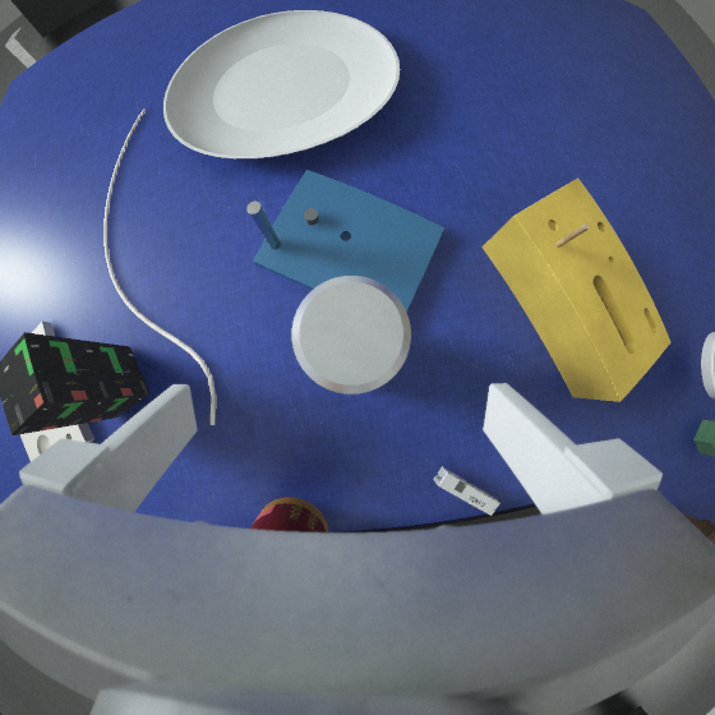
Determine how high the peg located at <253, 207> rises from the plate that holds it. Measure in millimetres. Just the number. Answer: 70
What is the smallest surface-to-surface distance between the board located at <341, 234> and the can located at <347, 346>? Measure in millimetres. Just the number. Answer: 6
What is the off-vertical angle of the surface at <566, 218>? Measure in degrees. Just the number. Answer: 90
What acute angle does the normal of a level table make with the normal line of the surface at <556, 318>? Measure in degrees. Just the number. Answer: 90
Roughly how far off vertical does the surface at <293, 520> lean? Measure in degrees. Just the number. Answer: 0
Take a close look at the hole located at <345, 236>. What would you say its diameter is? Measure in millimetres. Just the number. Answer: 9
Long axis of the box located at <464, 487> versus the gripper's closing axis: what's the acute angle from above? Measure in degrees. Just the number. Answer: 33
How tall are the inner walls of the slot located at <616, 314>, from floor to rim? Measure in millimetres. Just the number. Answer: 13
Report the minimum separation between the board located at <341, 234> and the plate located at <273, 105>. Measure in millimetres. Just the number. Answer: 18
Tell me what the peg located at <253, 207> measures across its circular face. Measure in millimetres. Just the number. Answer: 10
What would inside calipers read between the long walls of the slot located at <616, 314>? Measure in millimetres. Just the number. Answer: 13
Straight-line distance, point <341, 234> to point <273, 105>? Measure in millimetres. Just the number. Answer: 177
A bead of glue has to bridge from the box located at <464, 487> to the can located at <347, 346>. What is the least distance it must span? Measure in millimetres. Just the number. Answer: 96
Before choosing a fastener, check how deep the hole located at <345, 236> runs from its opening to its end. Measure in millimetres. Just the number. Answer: 5
